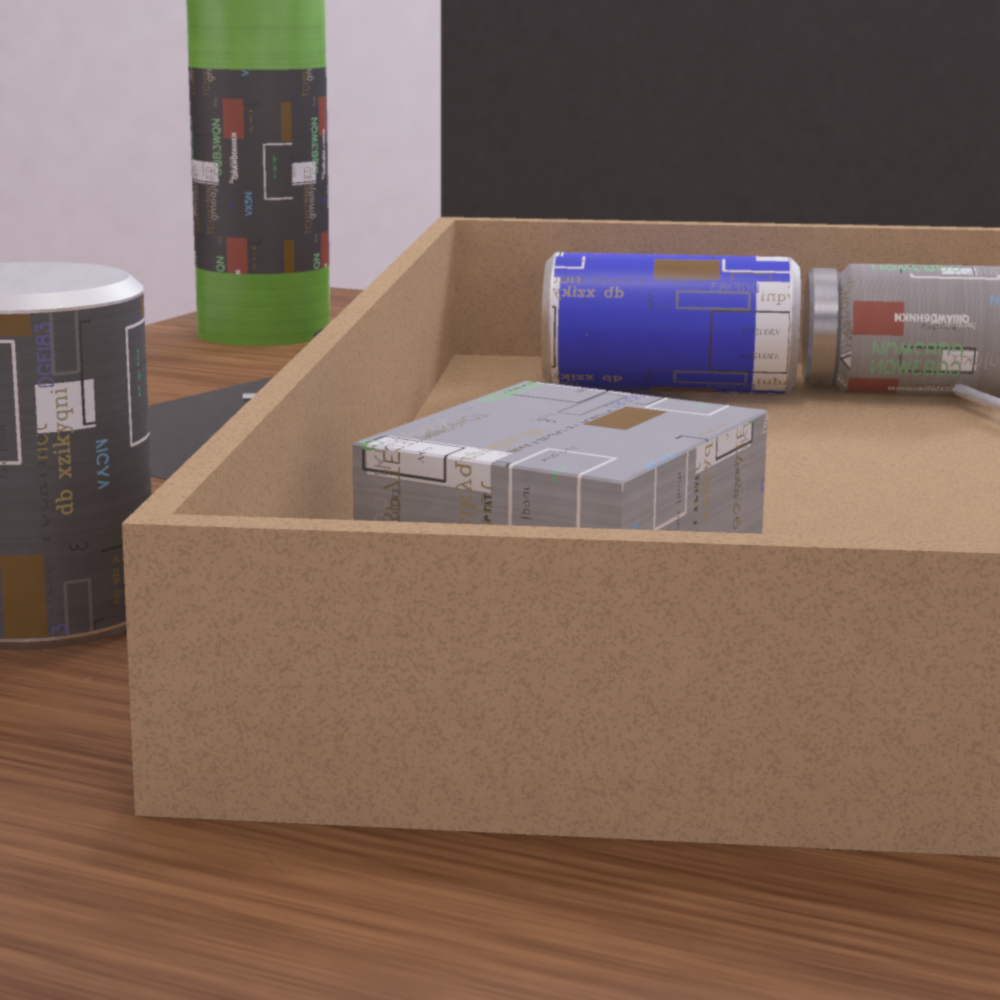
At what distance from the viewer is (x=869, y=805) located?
466 mm

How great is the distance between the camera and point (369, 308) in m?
0.762

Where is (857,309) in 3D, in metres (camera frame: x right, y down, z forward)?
(0.169, -0.090, 0.926)

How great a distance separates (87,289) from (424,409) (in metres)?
0.347

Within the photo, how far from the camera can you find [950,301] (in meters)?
0.923

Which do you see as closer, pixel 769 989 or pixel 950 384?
pixel 769 989

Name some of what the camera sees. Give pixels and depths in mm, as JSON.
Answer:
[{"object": "can", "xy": [671, 322], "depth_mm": 926}]

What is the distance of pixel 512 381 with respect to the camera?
98.4 centimetres

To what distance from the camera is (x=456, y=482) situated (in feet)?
2.005

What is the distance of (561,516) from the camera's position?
59.5 centimetres

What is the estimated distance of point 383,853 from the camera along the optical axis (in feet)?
1.530

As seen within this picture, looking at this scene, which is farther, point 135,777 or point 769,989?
point 135,777

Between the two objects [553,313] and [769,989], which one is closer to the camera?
[769,989]

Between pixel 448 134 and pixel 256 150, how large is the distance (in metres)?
0.455

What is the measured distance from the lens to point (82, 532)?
1.955 ft

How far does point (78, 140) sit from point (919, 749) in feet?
12.027

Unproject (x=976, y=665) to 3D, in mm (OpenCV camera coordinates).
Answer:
(110, 38, 454)

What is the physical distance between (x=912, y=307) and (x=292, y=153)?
1.158 ft
